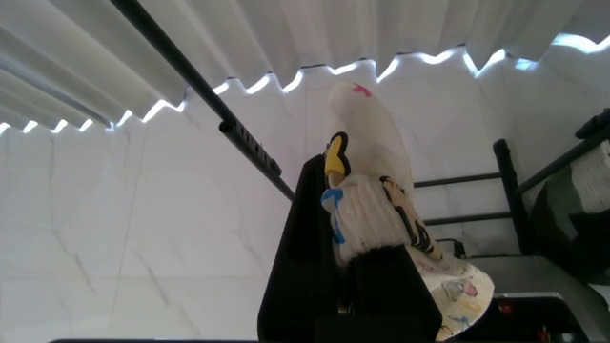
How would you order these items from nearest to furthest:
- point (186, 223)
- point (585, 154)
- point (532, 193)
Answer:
point (585, 154) < point (532, 193) < point (186, 223)

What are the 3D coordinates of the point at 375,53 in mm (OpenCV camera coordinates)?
(290, -480, 1247)

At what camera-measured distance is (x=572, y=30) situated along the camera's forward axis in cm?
115.4

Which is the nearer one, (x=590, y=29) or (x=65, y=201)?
(x=590, y=29)

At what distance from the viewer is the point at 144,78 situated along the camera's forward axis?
52.45 inches

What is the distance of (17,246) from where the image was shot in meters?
1.44

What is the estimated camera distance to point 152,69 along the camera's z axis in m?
1.35

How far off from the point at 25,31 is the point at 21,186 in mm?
892

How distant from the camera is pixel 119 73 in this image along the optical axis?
52.18 inches

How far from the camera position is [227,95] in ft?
4.78

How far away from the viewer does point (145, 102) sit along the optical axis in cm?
150.4

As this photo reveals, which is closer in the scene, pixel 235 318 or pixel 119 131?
pixel 235 318

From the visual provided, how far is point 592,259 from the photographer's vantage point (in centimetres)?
66.2

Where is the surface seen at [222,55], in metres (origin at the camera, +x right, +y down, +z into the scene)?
(-0.346, -0.501, 1.320)

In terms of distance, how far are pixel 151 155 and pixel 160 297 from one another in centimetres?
64.0

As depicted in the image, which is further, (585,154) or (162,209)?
(162,209)

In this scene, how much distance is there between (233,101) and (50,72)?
28.63 inches

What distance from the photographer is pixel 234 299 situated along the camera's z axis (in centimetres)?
114.6

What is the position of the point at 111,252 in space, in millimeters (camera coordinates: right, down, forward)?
(-831, 344, 1324)

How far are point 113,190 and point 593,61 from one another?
6.738ft

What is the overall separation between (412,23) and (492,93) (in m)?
0.42

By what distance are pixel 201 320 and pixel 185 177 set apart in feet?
1.95

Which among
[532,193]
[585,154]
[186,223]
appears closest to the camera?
[585,154]
